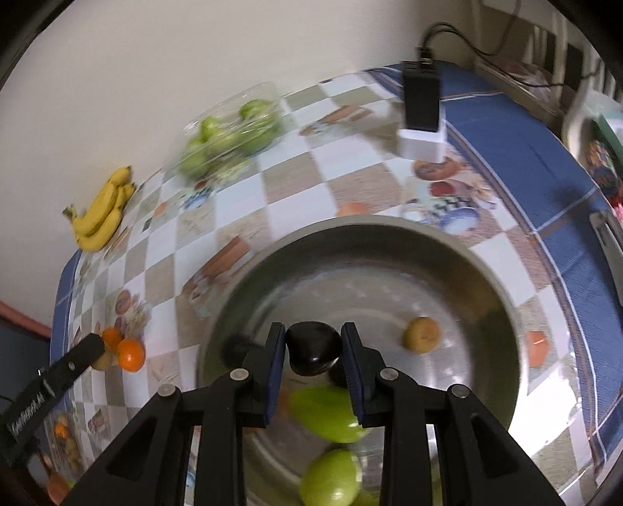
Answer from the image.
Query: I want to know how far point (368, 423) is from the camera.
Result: The range from the camera to point (368, 423) is 6.3 centimetres.
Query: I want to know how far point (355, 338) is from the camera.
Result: The range from the camera to point (355, 338) is 10.2 centimetres.
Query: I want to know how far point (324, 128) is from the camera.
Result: The range from the camera to point (324, 128) is 28.7 centimetres.
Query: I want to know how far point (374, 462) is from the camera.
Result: The range from the camera to point (374, 462) is 11.7 centimetres.
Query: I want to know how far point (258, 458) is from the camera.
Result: The range from the camera to point (258, 458) is 13.0 centimetres.
